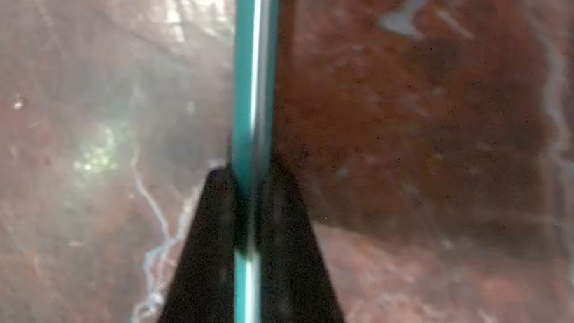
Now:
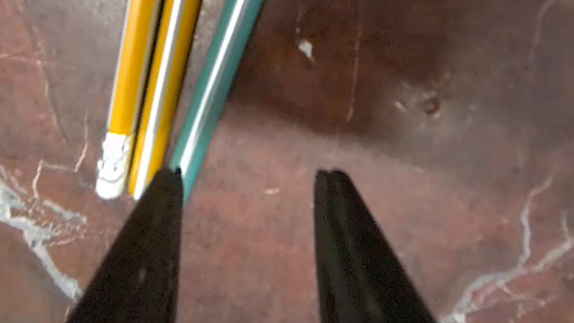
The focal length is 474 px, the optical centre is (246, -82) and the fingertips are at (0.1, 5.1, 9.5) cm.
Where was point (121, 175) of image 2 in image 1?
out of view
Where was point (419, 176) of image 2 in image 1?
[57, 167]
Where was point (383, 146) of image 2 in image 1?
[15, 148]
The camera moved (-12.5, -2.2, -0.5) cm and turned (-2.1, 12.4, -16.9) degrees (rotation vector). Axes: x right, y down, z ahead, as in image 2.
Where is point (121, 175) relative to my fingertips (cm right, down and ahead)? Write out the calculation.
In image 1: out of view, so can't triangulate
Depth ≈ 11.5 cm
Right of the camera ≈ -3.0 cm
Down from the camera ≈ 5.8 cm
From the fingertips = (right, down, depth) - fingertips = (-3.0, 5.8, 11.5) - (0.1, 5.1, 9.5) = (-3.1, 0.7, 2.0) cm
Would closing now pinch that exact spot? maybe
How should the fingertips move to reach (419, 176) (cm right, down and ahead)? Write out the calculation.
In image 1: (57, 167)
Lens distortion: small
Corrected for the turn = (57, 167) rotated by (2.1, -12.4, 16.9) degrees = (-143, 89)
Shift in x = -143 - 419 = -562 px
Pixels from centre = -143 - 246 = -389 px
Depth = (focal length × move right - pixels from centre × move ahead) / shift = (474 × (-12.5) - (-389) × (-0.5)) / (-562) = (-5925 - 194.5) / (-562) = -6119.5 / (-562) = 10.9 cm
Right of the camera ≈ 4.0 cm
Down from the camera ≈ 5.6 cm
From the fingertips = (right, down, depth) - fingertips = (4.0, 5.6, 10.9) - (0.1, 5.1, 9.5) = (3.9, 0.5, 1.4) cm
Would closing now pinch that exact spot? maybe
